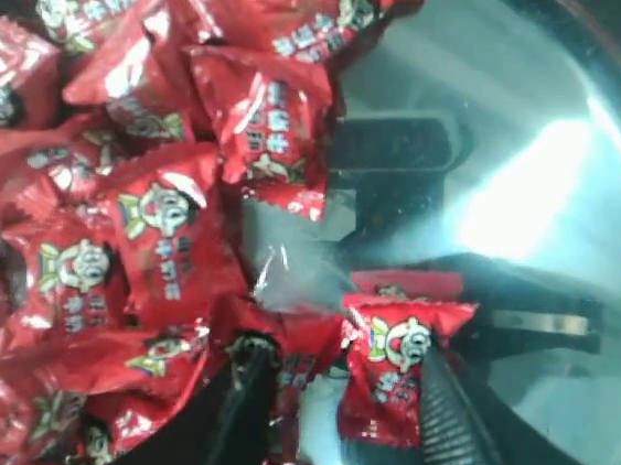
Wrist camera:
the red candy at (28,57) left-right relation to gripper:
Left.
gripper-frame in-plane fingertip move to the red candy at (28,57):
6.2 centimeters left / 6.8 centimeters up.
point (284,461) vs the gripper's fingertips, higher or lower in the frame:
Lower.
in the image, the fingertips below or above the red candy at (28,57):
Below.
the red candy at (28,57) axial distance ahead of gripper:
1.1 centimeters.
